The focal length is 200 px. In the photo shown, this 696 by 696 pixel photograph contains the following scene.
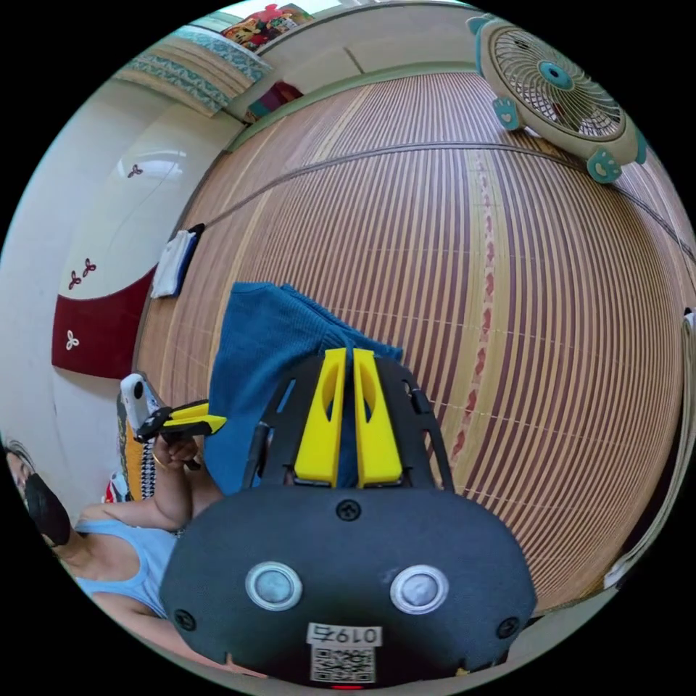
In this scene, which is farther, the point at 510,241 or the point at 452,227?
the point at 452,227

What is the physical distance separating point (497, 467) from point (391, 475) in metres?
0.18

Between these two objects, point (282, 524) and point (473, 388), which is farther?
point (473, 388)

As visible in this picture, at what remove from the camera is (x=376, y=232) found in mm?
247

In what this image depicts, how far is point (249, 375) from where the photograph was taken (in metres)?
0.28

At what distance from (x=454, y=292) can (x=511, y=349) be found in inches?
3.28

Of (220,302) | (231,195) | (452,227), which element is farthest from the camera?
(231,195)

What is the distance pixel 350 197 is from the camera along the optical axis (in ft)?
0.91

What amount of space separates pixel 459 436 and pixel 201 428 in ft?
1.25

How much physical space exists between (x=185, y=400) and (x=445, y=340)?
66.2 centimetres

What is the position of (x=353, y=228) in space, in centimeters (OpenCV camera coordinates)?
(0.8, -18.4, 26.6)

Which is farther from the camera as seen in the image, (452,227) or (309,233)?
(309,233)

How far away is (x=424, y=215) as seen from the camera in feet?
0.72

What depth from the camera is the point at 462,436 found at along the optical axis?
173 mm

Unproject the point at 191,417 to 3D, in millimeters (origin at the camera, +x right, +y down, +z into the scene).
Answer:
(-292, 119, 299)

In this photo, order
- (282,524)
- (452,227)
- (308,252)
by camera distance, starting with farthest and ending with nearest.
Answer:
(308,252)
(452,227)
(282,524)

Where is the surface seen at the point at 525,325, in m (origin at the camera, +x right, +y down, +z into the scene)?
(0.176, -0.028, 0.154)

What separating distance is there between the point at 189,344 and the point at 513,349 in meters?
0.70

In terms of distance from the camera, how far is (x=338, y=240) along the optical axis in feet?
0.90

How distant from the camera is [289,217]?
335 mm

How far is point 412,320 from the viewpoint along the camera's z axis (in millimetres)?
214

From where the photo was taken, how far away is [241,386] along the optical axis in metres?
0.28

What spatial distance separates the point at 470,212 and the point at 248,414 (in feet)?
1.34
